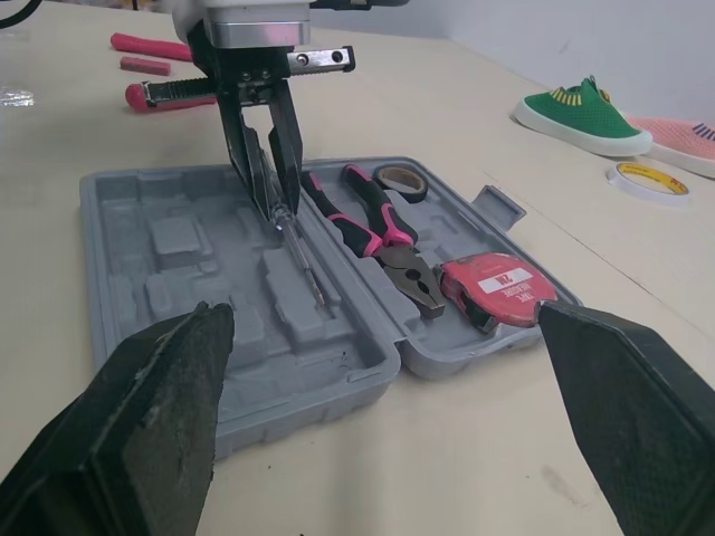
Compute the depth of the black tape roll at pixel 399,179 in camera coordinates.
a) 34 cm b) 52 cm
a) 34 cm
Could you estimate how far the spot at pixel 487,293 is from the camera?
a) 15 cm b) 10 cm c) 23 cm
c) 23 cm
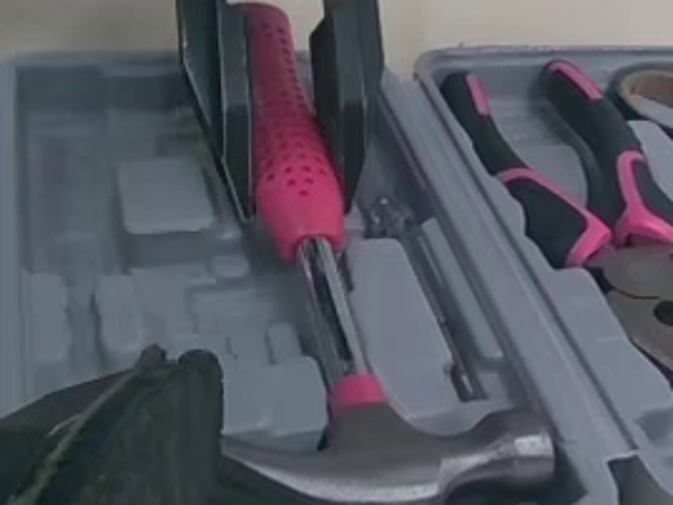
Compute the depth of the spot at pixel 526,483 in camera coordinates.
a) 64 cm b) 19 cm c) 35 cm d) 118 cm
b) 19 cm
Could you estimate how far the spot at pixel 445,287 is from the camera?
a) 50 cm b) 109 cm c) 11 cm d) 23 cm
d) 23 cm
